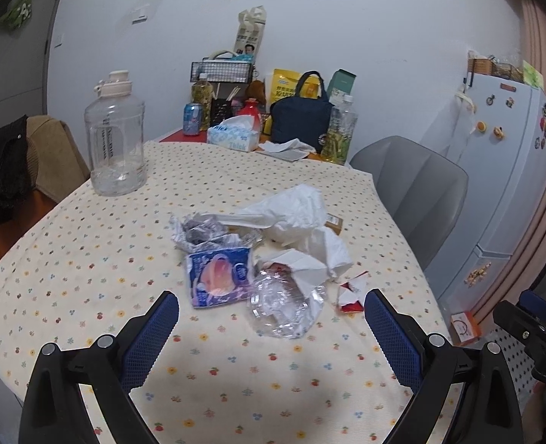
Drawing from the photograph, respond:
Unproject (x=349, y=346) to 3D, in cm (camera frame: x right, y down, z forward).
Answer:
(7.9, 12.6, 20.5)

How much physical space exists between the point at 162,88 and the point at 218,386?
1.23 m

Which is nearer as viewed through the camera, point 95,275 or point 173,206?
point 95,275

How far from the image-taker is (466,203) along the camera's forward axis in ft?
2.92

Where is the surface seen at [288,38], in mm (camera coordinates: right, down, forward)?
(71, -830, 821)

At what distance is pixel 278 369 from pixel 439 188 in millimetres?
726

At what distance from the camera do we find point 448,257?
3.250ft

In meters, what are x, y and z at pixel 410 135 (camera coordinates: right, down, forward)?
(0.735, -0.466, 1.040)

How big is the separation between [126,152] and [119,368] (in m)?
0.40

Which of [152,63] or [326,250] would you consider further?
[152,63]

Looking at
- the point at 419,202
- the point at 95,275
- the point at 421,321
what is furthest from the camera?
the point at 419,202

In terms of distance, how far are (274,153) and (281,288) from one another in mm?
525

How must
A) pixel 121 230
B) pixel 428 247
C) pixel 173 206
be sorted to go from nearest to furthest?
pixel 121 230 < pixel 173 206 < pixel 428 247

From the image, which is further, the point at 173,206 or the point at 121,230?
the point at 173,206

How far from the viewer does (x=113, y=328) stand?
170mm

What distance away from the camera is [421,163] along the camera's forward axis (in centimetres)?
70.2

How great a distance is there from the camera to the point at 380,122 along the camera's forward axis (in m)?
1.02

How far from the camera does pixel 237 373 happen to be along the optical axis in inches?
6.59

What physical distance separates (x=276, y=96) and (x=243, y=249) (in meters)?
0.79

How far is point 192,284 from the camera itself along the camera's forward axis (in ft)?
0.70

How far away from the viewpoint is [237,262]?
23.4 centimetres

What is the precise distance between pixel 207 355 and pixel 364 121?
116.6cm

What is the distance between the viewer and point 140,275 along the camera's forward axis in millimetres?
233
